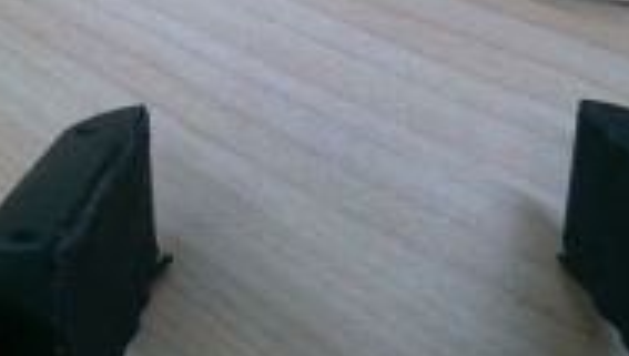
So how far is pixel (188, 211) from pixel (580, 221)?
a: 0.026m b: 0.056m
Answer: b: 0.056m
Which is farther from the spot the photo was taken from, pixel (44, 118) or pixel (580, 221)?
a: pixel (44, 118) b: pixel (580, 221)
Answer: a: pixel (44, 118)
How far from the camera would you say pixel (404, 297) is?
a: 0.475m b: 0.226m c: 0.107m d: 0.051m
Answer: c: 0.107m
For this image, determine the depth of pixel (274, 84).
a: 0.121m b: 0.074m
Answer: a: 0.121m
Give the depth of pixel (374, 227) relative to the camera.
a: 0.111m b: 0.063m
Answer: a: 0.111m
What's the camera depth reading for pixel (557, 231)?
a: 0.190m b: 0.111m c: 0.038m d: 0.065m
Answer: b: 0.111m
